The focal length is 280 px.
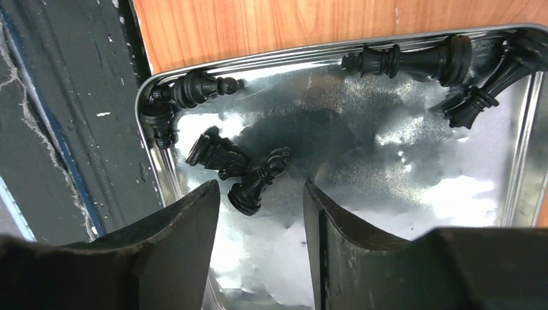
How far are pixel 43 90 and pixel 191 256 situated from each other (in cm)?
13.7

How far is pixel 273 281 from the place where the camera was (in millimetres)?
185

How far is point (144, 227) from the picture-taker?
0.086 metres

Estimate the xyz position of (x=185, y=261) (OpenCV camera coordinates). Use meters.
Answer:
(-0.027, 0.034, 0.086)

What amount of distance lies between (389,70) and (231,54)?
71 mm

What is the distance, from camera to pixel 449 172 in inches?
5.31

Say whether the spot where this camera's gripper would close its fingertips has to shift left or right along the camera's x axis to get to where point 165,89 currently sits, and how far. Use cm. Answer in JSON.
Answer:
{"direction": "left", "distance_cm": 4.6}

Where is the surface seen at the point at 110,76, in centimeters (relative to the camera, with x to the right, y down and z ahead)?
(-8.5, -4.1, 14.6)

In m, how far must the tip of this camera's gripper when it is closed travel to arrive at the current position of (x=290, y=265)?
0.063

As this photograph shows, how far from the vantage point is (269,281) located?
18.6 centimetres

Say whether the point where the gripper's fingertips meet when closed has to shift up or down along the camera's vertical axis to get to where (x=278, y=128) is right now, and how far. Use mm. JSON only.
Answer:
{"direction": "up", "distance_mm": 31}

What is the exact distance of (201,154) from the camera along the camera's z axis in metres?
0.138

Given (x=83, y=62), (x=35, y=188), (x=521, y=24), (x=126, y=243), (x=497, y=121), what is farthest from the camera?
(x=35, y=188)

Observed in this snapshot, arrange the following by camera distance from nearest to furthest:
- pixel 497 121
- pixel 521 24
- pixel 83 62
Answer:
pixel 521 24, pixel 497 121, pixel 83 62

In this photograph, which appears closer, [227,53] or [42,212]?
[227,53]

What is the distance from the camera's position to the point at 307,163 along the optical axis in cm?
14.6

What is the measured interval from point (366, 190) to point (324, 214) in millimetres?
60

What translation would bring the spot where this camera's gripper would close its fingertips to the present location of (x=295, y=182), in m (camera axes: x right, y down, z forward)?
(0.019, -0.002, 0.003)

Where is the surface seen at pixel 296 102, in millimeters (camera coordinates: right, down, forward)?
(12, -25, 134)

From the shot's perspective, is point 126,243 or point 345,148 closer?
point 126,243

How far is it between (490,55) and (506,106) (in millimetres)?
25

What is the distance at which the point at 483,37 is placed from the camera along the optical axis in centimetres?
10.8

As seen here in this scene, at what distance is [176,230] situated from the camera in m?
0.084

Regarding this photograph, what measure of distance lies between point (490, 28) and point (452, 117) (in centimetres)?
3.6

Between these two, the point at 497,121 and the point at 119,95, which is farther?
the point at 119,95

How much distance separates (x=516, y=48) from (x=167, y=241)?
13.9cm

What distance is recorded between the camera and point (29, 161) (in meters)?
0.173
